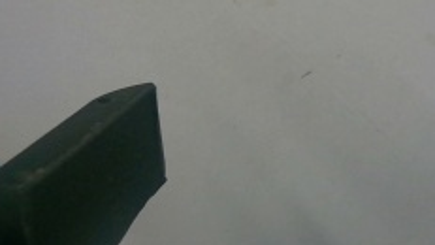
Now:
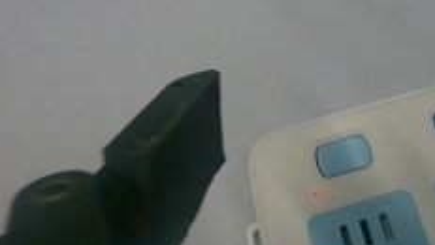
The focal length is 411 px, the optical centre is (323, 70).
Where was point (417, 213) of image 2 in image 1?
out of view
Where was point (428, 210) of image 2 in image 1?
out of view
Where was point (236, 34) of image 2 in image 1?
out of view
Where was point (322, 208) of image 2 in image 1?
out of view
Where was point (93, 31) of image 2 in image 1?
out of view
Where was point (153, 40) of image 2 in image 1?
out of view
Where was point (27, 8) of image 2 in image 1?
out of view
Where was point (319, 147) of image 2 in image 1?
out of view
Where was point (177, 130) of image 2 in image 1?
on the gripper
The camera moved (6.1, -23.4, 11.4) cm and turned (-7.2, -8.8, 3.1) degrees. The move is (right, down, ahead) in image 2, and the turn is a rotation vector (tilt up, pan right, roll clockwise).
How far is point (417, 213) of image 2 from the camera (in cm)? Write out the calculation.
Same point in image 1: out of view, so can't triangulate
Depth ≈ 12.5 cm
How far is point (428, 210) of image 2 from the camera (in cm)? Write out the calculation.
Same point in image 1: out of view, so can't triangulate
Depth ≈ 12.6 cm
